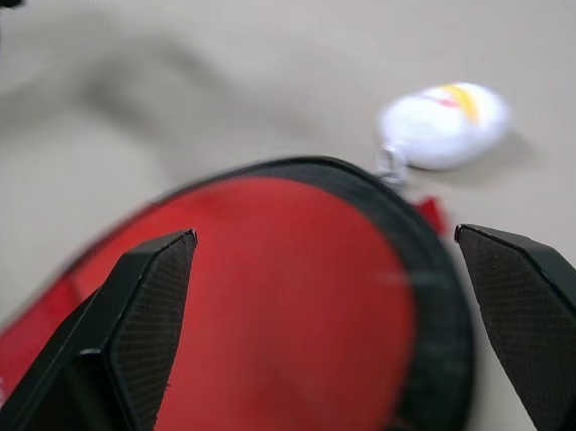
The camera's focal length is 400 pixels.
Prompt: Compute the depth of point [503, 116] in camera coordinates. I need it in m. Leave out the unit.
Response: 0.225

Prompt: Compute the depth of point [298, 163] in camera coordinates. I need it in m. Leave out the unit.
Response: 0.223

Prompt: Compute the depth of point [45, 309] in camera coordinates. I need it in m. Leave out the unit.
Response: 0.183

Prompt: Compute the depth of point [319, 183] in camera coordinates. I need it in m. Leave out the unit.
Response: 0.210

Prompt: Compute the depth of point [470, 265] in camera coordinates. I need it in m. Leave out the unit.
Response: 0.098

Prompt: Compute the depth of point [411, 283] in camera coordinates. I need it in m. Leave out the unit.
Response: 0.176

